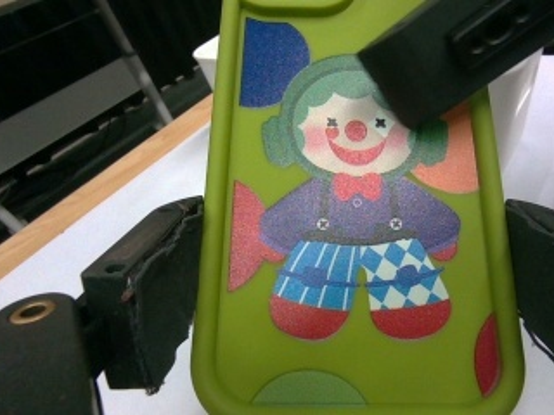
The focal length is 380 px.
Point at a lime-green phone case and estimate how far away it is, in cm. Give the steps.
Pixel: (355, 320)
Opposite edges: (205, 207), (502, 207)
Apparent span = 502 - 205 = 297 px
Actual span ~ 6.9 cm
Distance from the camera = focal length * actual span / apparent span = 380 * 6.9 / 297 = 8.8 cm
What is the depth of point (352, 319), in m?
0.082
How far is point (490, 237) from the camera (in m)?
0.086
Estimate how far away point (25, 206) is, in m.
1.637
